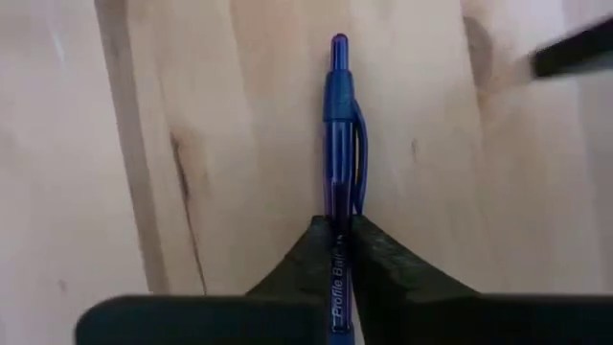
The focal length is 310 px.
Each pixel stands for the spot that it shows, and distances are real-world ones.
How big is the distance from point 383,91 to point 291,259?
0.238ft

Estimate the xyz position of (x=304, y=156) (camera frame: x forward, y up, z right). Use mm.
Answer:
(110, 6, -1)

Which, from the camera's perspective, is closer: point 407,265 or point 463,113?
point 407,265

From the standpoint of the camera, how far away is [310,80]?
0.361 ft

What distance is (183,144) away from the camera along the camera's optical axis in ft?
0.342

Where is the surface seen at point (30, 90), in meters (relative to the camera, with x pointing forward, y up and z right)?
(0.098, 0.027, -0.089)

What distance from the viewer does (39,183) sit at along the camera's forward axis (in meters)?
0.099

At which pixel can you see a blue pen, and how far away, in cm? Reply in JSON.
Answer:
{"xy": [341, 125], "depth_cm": 10.2}

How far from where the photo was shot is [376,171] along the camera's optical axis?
0.113m

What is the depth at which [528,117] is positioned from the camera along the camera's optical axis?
0.398 ft

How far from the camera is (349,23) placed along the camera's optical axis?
112mm

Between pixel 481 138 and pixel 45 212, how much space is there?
156 mm

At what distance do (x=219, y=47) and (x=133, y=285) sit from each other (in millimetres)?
85

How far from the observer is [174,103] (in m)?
0.104

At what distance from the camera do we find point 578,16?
12.4 cm

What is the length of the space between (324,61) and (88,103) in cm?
8.0

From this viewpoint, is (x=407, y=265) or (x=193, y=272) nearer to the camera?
(x=407, y=265)
